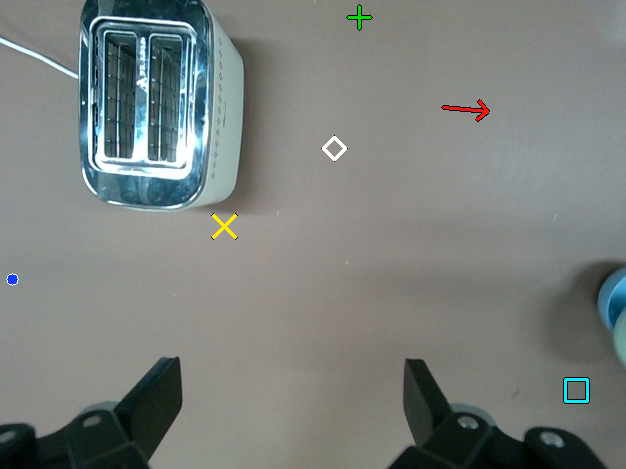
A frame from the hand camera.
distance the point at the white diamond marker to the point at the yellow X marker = 21.9 centimeters
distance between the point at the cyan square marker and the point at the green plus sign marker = 71.1 centimeters
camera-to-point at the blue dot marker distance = 65.2 centimeters
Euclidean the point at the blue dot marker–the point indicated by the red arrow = 84.0 centimeters
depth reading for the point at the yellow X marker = 62.5 centimeters
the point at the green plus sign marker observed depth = 57.2 centimeters
